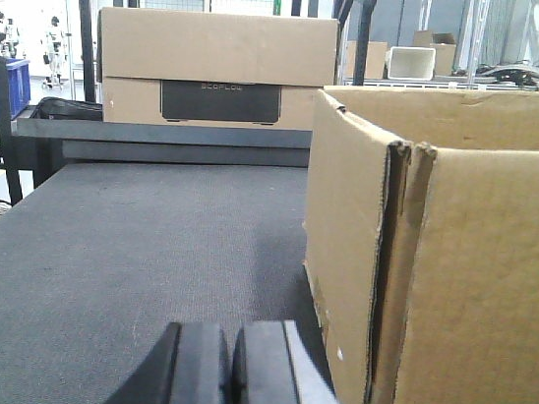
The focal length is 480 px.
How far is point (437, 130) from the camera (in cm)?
50.1
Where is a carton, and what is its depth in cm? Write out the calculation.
Position in the image: (204, 69)
Edge pixels: (102, 64), (333, 73)
Apparent size = sqrt((333 - 102)^2 + (73 - 64)^2) = 231 px
Physical size ≈ 45.3 cm
Distance from the camera = focal length * physical size / apparent size = 480 * 45.3 / 231 = 94.1 cm
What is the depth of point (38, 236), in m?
0.622
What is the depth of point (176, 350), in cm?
8.8
